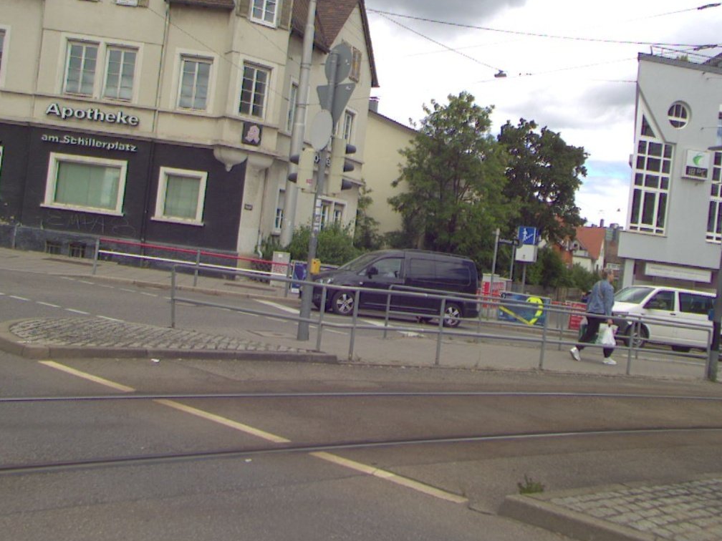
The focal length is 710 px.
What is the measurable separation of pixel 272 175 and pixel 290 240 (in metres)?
2.46

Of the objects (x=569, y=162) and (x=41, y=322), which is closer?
(x=41, y=322)

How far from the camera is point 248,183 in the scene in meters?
24.6

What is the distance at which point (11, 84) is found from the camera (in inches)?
938

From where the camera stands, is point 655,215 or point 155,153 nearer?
point 155,153

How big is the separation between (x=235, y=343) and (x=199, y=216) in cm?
1676

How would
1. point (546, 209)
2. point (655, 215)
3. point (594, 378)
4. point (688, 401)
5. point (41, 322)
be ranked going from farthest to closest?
1. point (546, 209)
2. point (655, 215)
3. point (594, 378)
4. point (688, 401)
5. point (41, 322)

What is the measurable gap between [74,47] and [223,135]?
6.59m

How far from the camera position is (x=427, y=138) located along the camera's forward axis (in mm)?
36258

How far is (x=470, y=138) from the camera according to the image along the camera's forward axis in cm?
3586

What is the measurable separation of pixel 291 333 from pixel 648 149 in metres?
20.4

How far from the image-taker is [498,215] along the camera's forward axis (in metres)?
37.7

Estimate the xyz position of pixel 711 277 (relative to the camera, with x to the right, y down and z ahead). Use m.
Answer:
(13.74, 0.24, 27.80)

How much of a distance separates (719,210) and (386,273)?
15.8m

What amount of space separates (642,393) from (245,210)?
17.3m

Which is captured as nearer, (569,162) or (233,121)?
(233,121)

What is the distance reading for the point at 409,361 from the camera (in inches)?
368

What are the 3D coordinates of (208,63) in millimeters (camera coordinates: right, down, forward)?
(-5318, -6969, 24359)

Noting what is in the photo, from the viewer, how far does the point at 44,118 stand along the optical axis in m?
23.7

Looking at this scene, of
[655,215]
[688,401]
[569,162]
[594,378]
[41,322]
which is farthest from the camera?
[569,162]

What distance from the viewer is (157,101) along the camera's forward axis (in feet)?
78.9

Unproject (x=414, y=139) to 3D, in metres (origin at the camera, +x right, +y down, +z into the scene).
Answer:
(3.11, -7.35, 40.77)

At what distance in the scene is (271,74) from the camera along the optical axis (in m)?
24.7
